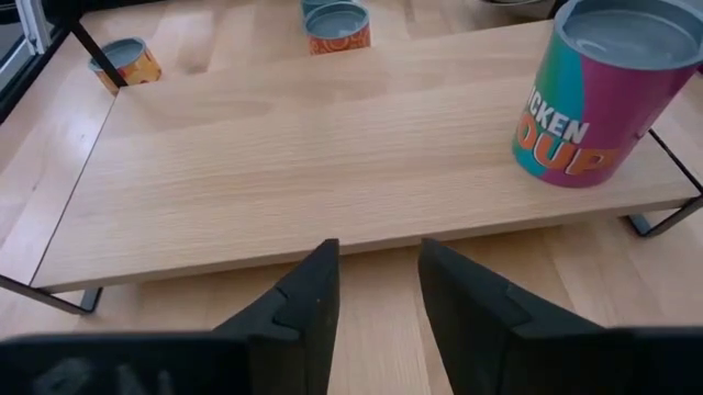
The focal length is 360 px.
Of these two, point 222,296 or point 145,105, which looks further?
point 145,105

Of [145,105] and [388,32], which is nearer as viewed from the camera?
[145,105]

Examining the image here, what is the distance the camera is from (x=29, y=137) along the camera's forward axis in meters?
0.382

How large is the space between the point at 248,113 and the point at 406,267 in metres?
0.175

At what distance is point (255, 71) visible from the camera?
0.324 m

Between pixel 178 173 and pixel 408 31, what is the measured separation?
0.995 ft

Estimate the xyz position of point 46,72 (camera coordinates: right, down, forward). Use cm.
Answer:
(-39.5, -16.4, 45.8)

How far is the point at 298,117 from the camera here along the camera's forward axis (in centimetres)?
28.2

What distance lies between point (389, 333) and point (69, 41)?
59.8cm

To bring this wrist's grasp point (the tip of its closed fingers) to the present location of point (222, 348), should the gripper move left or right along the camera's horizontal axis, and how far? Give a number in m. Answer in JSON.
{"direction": "left", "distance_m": 0.023}

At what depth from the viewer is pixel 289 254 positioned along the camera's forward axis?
8.43 inches

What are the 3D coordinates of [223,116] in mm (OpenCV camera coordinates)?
(-105, -68, 293)

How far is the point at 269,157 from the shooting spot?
26.0 centimetres

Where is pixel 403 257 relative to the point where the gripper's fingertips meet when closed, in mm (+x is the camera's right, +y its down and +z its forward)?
(26, 22, 142)

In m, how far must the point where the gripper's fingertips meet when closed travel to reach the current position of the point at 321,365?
0.043

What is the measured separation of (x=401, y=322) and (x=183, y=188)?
174 millimetres

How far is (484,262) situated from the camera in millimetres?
241

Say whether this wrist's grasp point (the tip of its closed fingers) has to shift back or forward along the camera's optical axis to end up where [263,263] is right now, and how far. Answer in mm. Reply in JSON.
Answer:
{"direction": "forward", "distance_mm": 109}

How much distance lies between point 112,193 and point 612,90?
0.310 m

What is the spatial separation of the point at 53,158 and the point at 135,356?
0.432 m

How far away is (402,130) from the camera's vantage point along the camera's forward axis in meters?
0.262

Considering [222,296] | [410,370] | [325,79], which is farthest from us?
[325,79]

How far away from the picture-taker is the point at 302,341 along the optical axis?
54 millimetres

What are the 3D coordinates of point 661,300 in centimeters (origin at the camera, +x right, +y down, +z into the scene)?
(18.8, 6.1, 21.4)

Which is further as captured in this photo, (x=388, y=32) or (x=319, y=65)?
(x=388, y=32)

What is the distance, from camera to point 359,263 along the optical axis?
25.2 cm

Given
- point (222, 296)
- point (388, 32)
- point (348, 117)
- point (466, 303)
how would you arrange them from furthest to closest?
point (388, 32) → point (348, 117) → point (222, 296) → point (466, 303)
